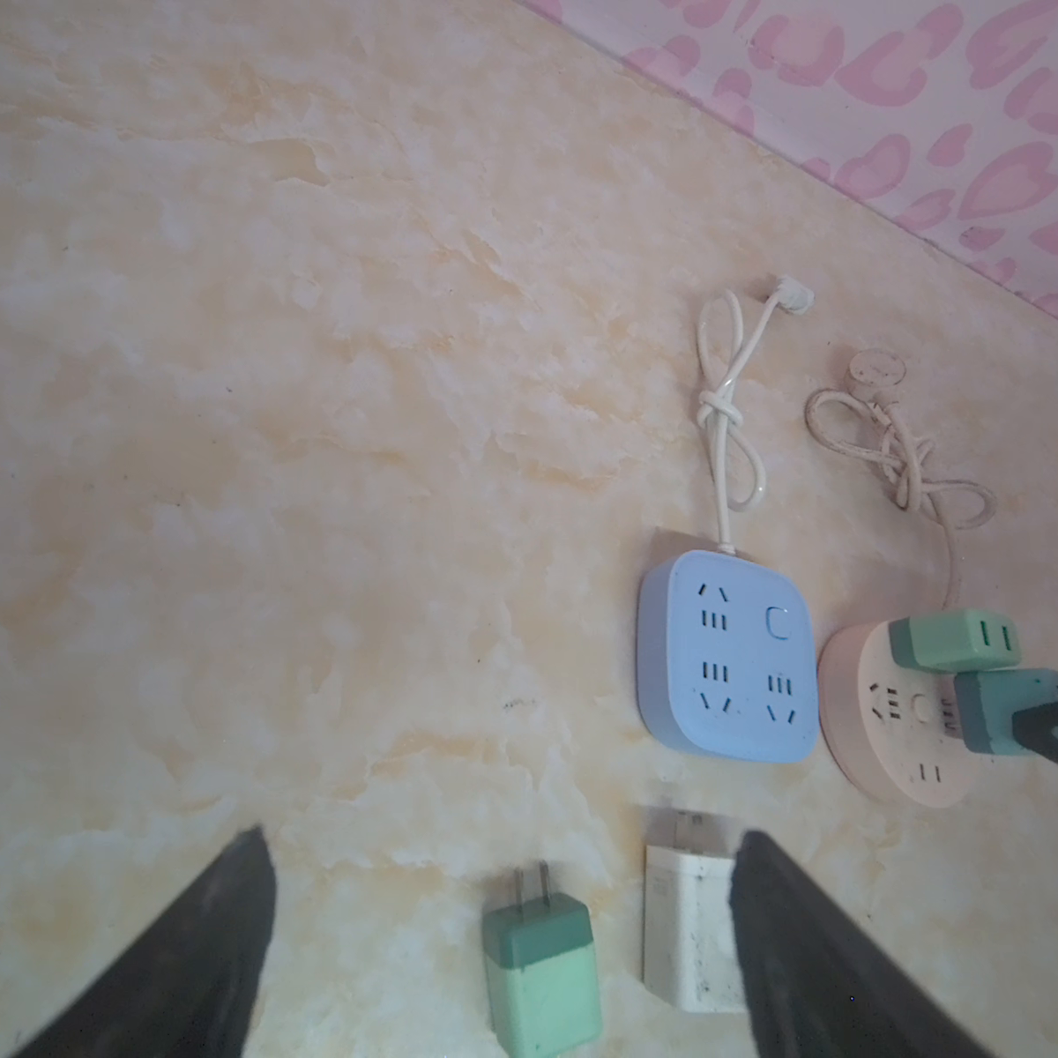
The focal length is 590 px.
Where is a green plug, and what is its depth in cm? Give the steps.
Position in the image: (540, 945)
Opposite edges: (486, 968), (594, 954)
Apparent size = sqrt((594 - 486)**2 + (968 - 954)**2) = 109 px
Actual size ~ 4.4 cm
Depth = focal length * actual size / apparent size = 590 * 4.4 / 109 = 23.8 cm
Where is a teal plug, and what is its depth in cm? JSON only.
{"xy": [957, 641], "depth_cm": 31.9}
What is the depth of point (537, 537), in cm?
31.9
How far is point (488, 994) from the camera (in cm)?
24.9
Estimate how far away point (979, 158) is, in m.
0.535
